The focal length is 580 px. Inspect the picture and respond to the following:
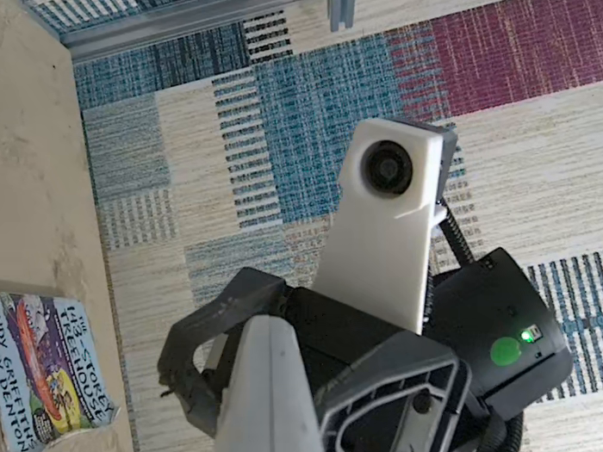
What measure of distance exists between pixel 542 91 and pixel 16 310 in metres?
0.681

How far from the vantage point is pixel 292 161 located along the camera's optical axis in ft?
2.634

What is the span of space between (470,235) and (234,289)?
0.613m

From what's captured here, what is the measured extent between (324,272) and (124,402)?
22.45 inches

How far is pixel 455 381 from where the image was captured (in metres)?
0.231

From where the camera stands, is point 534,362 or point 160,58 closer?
point 534,362

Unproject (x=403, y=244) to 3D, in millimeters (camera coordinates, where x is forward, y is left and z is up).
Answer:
(239, -40, -7)

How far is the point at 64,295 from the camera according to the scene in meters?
0.619

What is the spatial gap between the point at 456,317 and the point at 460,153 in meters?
0.524

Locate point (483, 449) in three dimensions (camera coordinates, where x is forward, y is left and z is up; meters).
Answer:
(0.311, -0.094, -0.110)

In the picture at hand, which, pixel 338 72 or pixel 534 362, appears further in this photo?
pixel 338 72

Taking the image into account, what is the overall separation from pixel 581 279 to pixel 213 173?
0.503 meters

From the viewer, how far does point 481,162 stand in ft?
2.578

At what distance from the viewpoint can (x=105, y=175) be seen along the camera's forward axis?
0.817 m

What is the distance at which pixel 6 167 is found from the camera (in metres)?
0.548

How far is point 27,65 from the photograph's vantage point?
0.637m

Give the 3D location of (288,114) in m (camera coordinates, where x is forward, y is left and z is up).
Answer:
(0.808, 0.023, 0.146)

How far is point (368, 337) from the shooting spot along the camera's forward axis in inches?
9.13

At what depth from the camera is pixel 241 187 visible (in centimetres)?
80.4

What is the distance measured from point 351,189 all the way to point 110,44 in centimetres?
68.3
